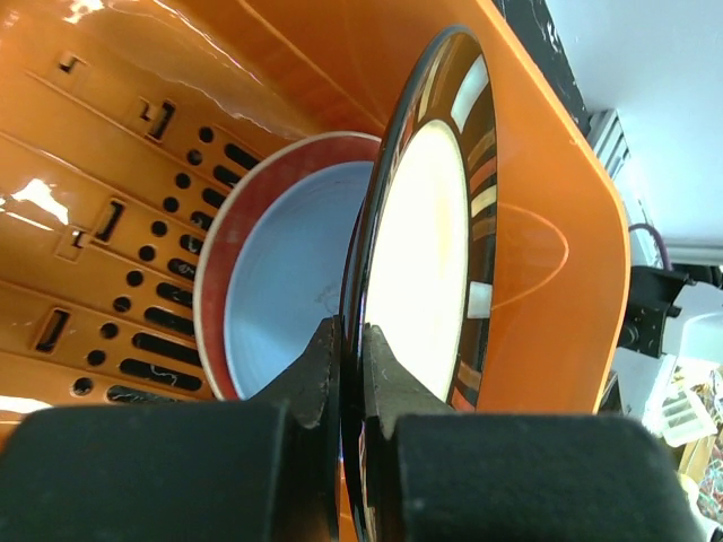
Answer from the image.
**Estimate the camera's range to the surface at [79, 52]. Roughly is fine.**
22 centimetres

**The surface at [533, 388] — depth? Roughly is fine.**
33 centimetres

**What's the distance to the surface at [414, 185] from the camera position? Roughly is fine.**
19 centimetres

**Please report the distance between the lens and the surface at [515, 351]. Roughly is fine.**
35 centimetres

